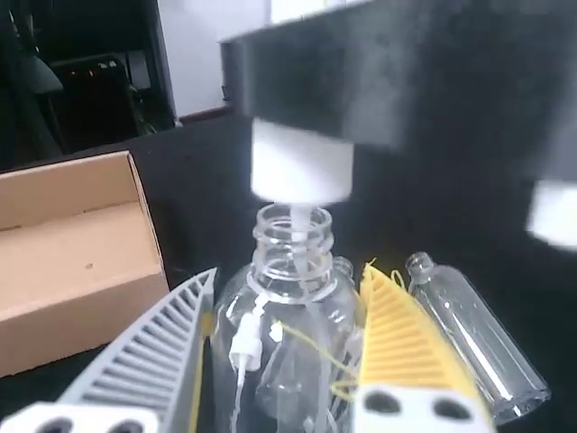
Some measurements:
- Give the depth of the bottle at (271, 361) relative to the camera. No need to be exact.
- 0.10 meters.
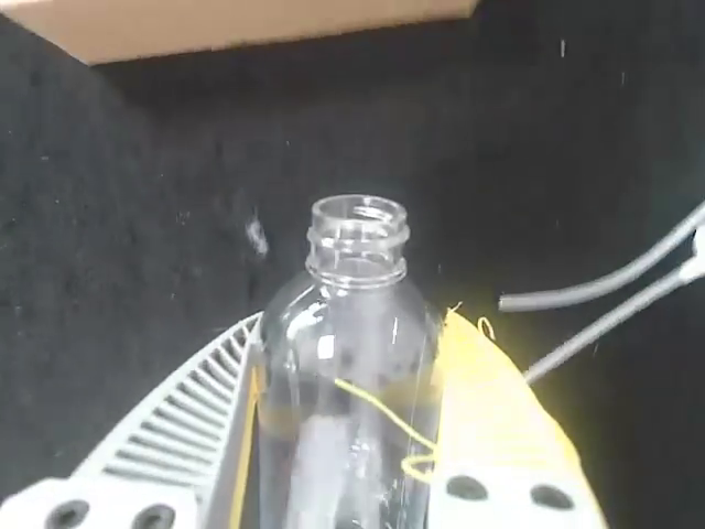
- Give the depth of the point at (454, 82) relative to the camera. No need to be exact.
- 0.21 meters.
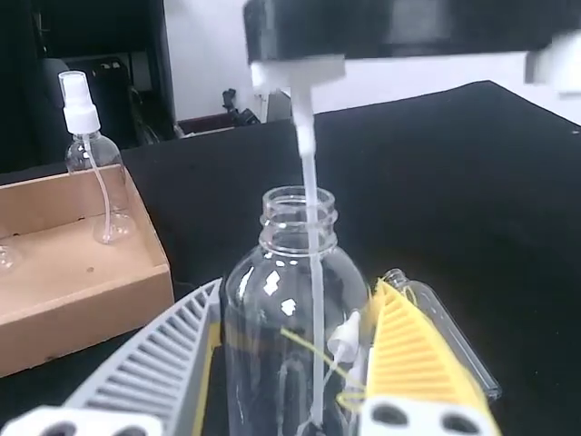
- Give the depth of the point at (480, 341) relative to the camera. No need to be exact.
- 0.33 meters.
